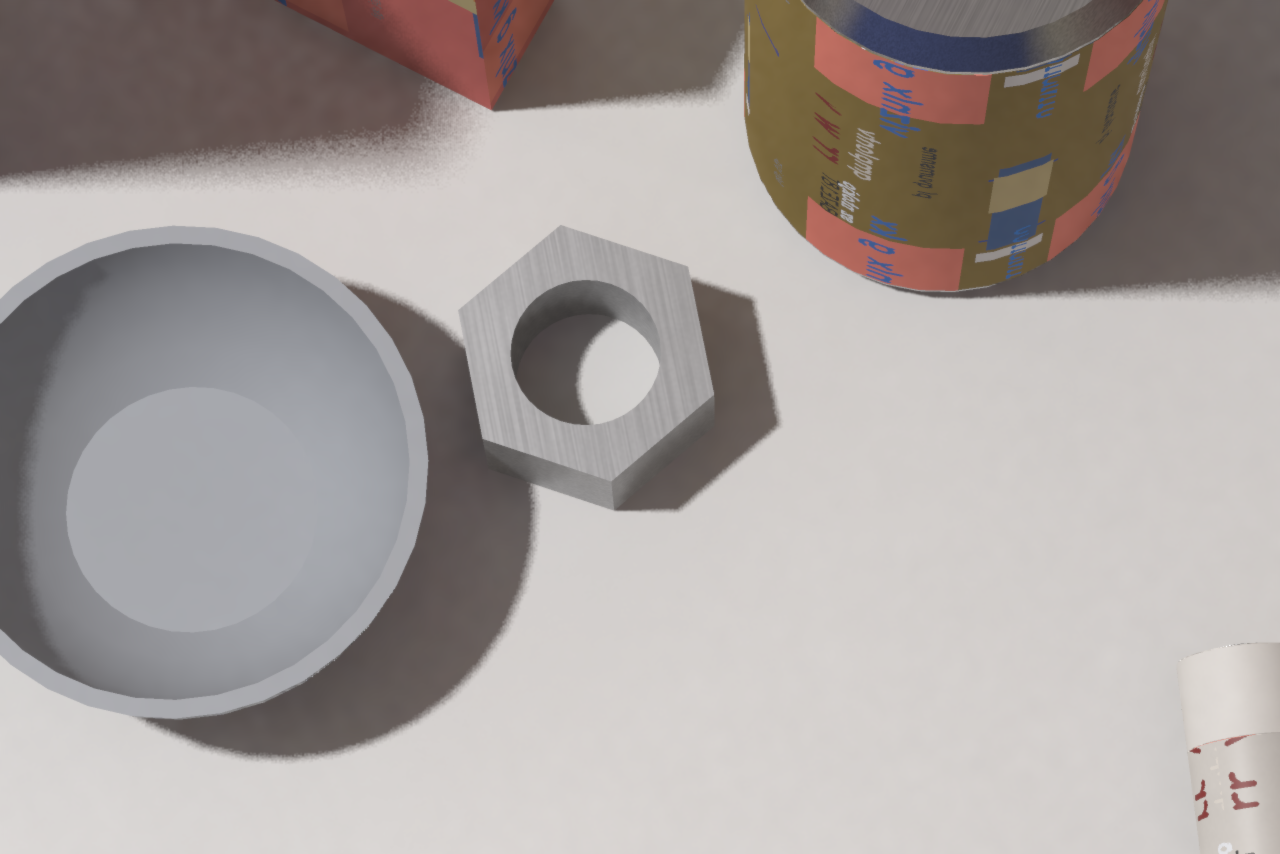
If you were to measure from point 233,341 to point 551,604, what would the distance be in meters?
0.069

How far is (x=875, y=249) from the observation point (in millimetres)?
813

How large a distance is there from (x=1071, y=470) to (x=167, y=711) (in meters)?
0.157

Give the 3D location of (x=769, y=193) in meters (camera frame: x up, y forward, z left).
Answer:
(0.039, 0.833, -0.022)

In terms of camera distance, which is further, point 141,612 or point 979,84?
point 141,612

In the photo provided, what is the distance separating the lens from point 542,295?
81.5cm

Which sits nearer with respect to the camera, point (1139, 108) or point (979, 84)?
point (979, 84)

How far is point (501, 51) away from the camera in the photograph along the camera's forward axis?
82.7 cm

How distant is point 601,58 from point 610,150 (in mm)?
17

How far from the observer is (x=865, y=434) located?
0.828 metres

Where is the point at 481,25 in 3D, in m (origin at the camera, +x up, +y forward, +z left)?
(0.065, 0.803, 0.026)

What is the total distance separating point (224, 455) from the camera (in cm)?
82.5

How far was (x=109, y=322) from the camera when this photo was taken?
82.0 cm

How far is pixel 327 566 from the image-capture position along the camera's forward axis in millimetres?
817

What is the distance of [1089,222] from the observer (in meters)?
0.829

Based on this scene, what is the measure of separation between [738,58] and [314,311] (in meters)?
0.089
